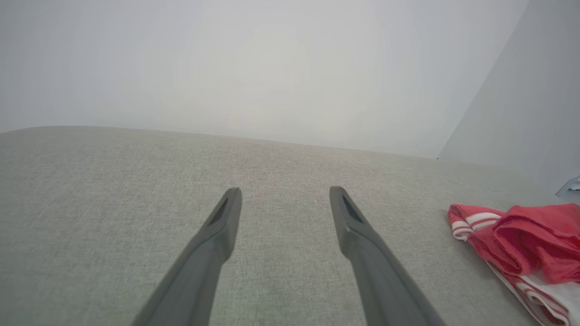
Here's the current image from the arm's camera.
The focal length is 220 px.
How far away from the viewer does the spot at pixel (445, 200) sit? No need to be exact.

31 cm

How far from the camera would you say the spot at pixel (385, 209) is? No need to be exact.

26 cm

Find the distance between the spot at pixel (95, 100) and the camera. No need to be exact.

47 cm

